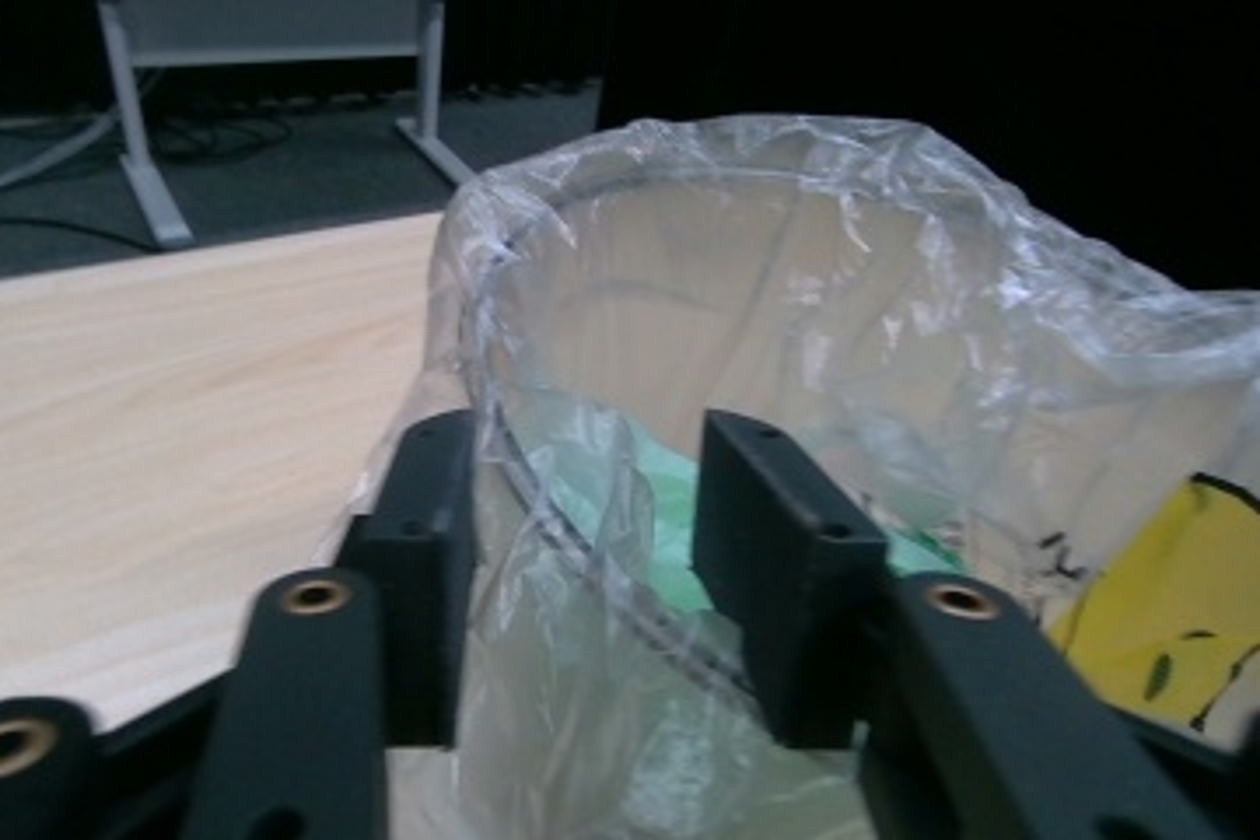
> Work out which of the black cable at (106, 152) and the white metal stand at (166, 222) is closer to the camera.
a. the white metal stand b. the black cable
a
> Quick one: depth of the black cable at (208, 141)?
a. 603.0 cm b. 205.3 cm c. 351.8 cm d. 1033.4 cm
b
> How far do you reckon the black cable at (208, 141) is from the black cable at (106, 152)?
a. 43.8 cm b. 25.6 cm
b
